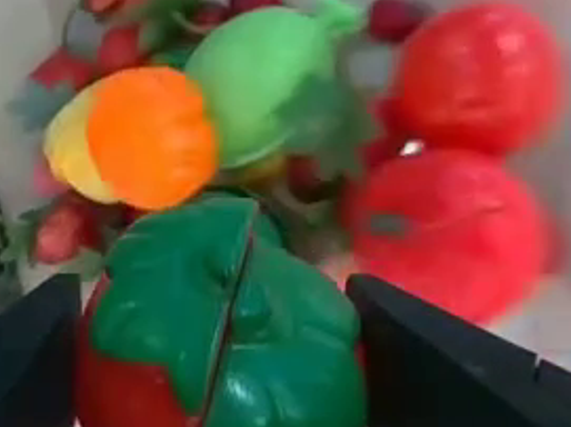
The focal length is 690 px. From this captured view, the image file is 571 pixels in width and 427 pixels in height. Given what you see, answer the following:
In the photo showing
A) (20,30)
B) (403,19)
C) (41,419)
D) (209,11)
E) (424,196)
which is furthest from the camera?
(20,30)

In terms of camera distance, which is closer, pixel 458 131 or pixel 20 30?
pixel 458 131

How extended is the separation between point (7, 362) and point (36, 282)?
0.285 m

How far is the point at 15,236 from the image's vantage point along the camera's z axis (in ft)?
1.029

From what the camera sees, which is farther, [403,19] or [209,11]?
[209,11]

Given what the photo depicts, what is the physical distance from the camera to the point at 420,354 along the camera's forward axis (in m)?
0.087

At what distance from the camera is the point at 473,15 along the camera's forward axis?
0.775 feet

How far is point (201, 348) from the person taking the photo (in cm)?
8.1

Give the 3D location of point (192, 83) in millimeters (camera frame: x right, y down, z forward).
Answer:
(-35, -48, 251)

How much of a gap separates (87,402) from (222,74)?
18.5 cm

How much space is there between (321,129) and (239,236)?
0.535 ft

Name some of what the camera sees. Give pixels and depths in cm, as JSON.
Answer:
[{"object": "tomato", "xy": [220, 369], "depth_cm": 8.1}]

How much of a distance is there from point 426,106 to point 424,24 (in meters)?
0.033

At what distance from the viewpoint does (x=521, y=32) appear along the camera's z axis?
0.233 m

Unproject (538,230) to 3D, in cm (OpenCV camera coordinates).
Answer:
(7.3, 0.5, 21.9)

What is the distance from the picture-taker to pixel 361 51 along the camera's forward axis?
25.8cm

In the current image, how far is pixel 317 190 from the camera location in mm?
254

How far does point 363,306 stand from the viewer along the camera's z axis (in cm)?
10.2
